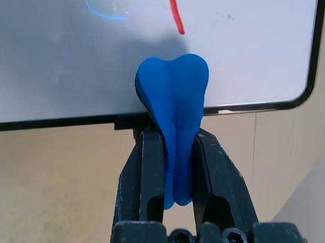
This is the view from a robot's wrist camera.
The depth of the surface at <64, 111> is 13.7 cm.
Between the surface at <159, 203> and the blue eraser @ <172, 90>, the object deeper in the scene is the blue eraser @ <172, 90>.
The estimated depth of the surface at <196, 126> from the camera is 10.9 cm.
